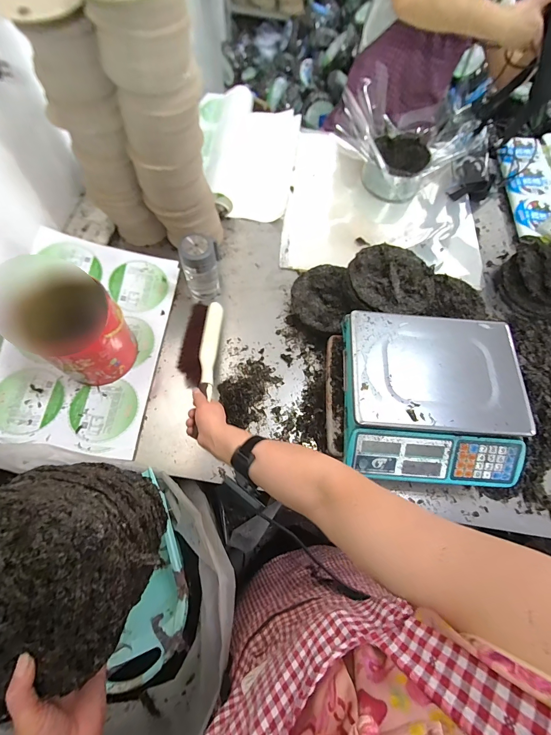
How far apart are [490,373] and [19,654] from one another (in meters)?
0.758

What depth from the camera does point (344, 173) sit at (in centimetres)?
105.6

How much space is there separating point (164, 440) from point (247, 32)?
8.805 ft

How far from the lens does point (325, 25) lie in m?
1.753

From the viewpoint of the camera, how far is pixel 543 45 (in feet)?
2.556

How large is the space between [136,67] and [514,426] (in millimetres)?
856

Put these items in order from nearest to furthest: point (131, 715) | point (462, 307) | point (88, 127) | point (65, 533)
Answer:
point (65, 533)
point (131, 715)
point (88, 127)
point (462, 307)

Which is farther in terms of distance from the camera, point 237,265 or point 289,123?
point 289,123

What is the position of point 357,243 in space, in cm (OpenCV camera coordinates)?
(23.4, -35.2, 91.1)

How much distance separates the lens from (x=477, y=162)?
3.306ft

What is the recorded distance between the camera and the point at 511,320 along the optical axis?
0.844 m

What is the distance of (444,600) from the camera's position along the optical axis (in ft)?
0.690

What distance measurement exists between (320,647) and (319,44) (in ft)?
8.318

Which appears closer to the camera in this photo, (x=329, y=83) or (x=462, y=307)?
(x=462, y=307)

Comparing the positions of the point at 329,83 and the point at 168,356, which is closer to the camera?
the point at 168,356

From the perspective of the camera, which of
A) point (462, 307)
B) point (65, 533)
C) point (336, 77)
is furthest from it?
point (336, 77)

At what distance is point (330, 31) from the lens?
1.748m

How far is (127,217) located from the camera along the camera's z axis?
0.786 meters

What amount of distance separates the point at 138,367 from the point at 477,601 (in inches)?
27.56

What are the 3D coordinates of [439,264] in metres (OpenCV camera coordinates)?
(0.486, -0.305, 0.951)

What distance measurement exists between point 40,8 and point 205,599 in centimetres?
90.8

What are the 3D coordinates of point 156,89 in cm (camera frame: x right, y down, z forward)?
(-19.4, -45.4, 52.4)

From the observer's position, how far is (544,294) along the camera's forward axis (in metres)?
0.804
